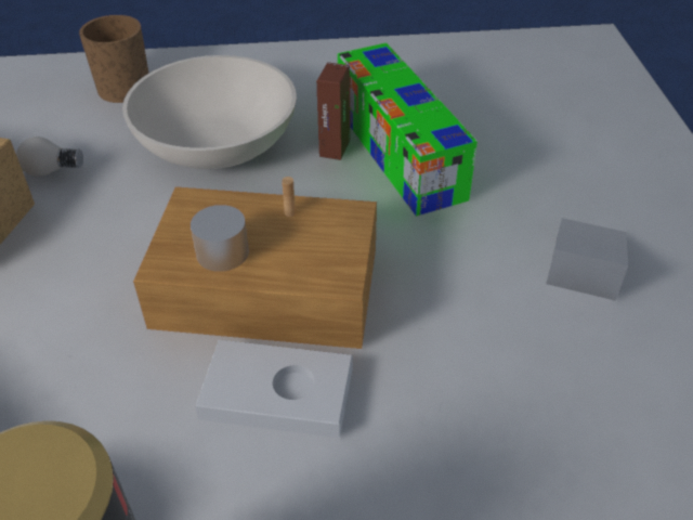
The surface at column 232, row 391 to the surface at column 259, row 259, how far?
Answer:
3 inches
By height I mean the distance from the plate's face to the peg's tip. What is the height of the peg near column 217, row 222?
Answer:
1 inch
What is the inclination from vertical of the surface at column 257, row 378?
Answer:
90°
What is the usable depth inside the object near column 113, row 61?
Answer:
2 inches
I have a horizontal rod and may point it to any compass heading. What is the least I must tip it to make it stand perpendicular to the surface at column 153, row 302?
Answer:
0°
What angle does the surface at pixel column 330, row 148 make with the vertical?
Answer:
0°
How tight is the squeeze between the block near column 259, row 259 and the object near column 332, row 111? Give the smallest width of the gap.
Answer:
4 inches
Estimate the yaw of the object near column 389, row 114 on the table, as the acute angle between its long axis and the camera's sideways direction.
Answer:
67°
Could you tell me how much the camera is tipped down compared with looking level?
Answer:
44°
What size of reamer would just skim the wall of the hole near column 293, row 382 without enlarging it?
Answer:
1 inch
